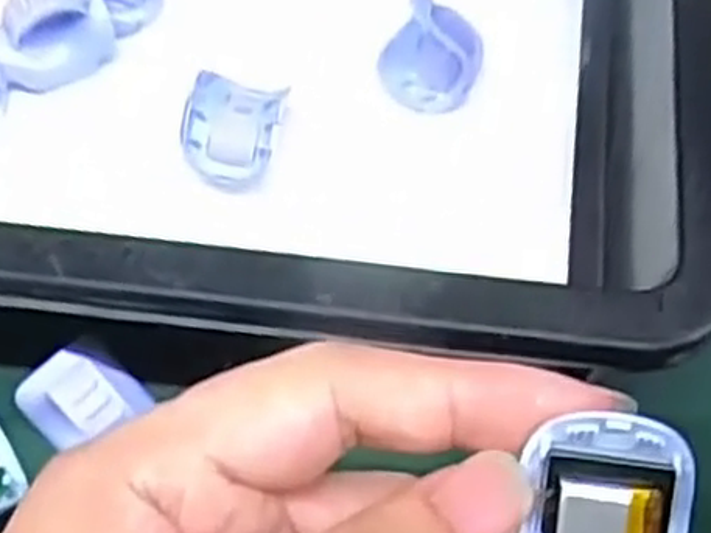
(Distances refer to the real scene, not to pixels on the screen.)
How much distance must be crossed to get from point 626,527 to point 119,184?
0.913 ft

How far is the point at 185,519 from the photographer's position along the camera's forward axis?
0.173m

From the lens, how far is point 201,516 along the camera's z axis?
0.569ft

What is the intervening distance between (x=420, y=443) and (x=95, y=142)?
0.846 feet

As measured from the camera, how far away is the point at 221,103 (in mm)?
334

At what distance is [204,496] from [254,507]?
0.011m

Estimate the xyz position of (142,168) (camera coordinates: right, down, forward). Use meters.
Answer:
(-0.082, -0.037, 0.403)

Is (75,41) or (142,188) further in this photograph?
(142,188)

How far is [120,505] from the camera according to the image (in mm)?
169

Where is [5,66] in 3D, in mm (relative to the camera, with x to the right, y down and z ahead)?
(-114, -65, 344)

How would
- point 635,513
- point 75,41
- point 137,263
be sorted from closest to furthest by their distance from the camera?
point 635,513
point 137,263
point 75,41

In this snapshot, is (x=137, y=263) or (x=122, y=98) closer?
(x=137, y=263)

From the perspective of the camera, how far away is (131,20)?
1.212 feet

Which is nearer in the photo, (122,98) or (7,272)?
(7,272)

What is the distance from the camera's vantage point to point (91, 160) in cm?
40.6

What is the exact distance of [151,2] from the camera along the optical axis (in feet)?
1.214

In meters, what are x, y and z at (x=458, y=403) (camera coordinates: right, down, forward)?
(0.018, 0.024, 0.184)

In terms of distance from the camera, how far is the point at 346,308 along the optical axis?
0.790ft

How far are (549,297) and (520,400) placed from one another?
0.064 metres

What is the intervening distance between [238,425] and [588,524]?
0.062 m

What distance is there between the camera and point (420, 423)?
0.184 m

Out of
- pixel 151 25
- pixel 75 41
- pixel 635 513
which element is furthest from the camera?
pixel 151 25
